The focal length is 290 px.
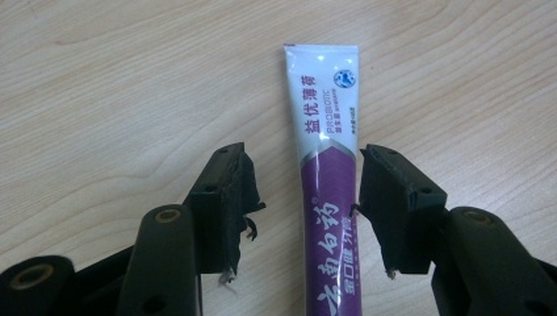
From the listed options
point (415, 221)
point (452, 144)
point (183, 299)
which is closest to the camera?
point (183, 299)

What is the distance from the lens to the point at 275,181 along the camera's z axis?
0.174 meters

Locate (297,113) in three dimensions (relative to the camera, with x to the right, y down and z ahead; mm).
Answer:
(11, -25, 162)

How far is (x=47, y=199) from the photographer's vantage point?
0.580 ft

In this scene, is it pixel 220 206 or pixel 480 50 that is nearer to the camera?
pixel 220 206

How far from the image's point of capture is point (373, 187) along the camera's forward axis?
9.6 cm

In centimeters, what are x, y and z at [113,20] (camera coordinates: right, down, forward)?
(-11.1, -9.3, 19.0)

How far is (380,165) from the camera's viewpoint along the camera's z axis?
0.301ft

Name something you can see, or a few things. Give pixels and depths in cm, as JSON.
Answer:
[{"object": "counter", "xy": [99, 99], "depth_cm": 18.4}, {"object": "toothpaste tube", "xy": [326, 198], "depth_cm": 14.7}]

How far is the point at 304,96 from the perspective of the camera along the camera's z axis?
16.3 cm

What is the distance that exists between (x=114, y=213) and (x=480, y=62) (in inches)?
9.75

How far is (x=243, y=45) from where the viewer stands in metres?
0.185

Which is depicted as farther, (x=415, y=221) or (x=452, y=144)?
(x=452, y=144)

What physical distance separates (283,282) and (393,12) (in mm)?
184

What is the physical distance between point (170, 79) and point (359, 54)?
0.403 feet

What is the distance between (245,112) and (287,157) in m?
0.039

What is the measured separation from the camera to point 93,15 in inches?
7.53

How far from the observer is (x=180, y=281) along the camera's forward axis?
5.3 centimetres
